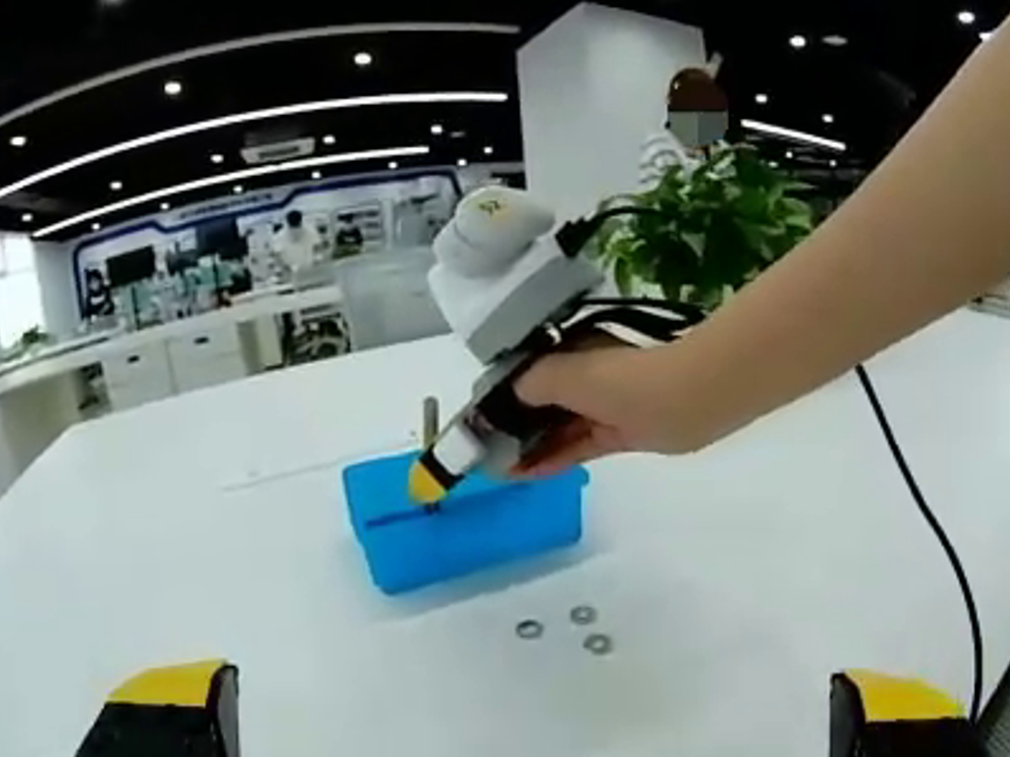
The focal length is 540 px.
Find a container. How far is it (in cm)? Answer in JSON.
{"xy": [496, 522], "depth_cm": 35.5}
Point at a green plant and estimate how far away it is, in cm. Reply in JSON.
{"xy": [721, 217], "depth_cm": 65.8}
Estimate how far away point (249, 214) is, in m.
4.327
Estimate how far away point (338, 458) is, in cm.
56.7
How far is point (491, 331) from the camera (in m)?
0.256
